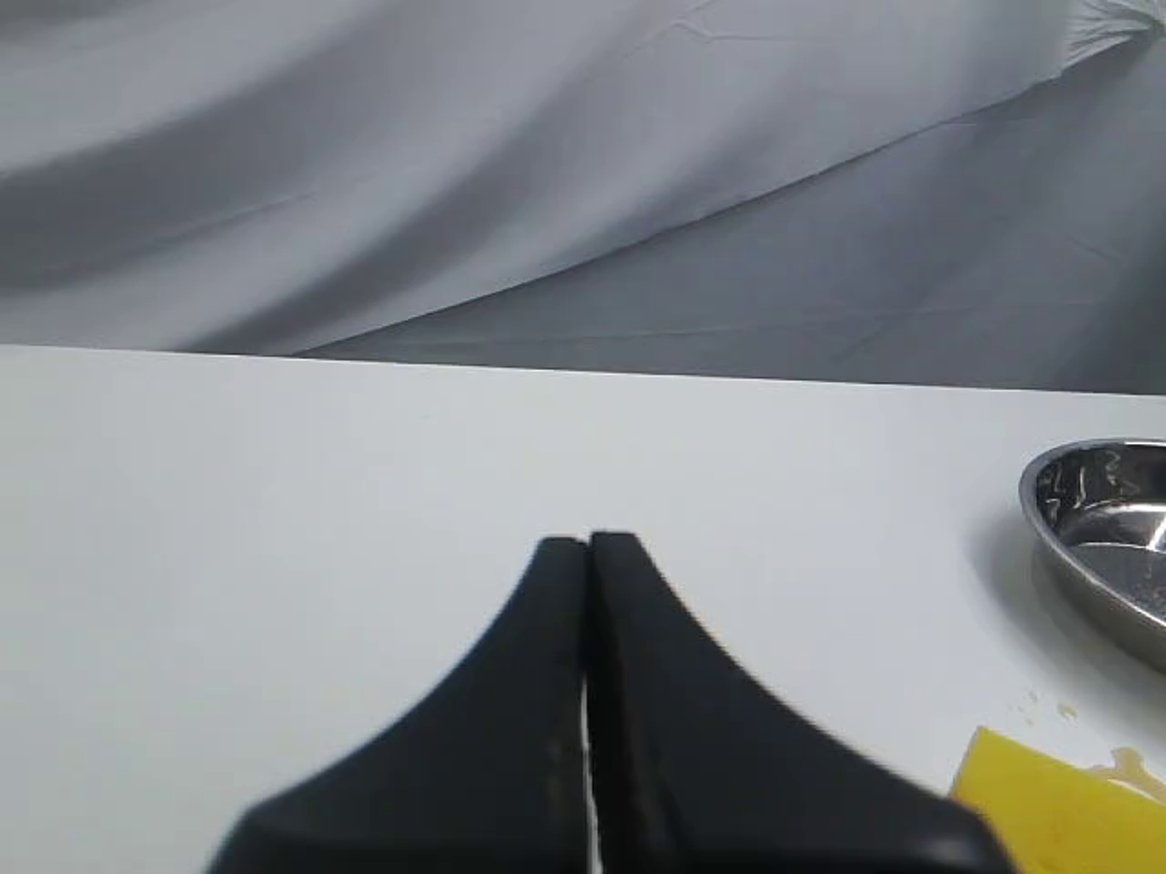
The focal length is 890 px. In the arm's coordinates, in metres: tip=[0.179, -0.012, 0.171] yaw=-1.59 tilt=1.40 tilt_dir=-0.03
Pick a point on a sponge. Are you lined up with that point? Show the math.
Sponge: pixel (1059, 811)
Where the gripper would land if it went straight down: below the picture
Offset right in the picture ~ 0.150 m
Offset up in the picture ~ 0.082 m
Picture right, in the arm's axes = (cos(yaw), sin(yaw)) = (cos(-1.59), sin(-1.59)) = (-0.019, -1.000)
Picture up, in the arm's axes = (-sin(yaw), cos(yaw)) = (1.000, -0.019)
Move = offset right * picture right + offset up * picture up = 0.150 * (-0.019, -1.000) + 0.082 * (1.000, -0.019) = (0.079, -0.152) m
New position = tip + move = (0.179, -0.012) + (0.079, -0.152) = (0.258, -0.164) m
Distance to move = sqrt(0.079**2 + (-0.152)**2) = 0.171 m
Lined up (within 0.02 m)? 0.171 >= 0.02, so no
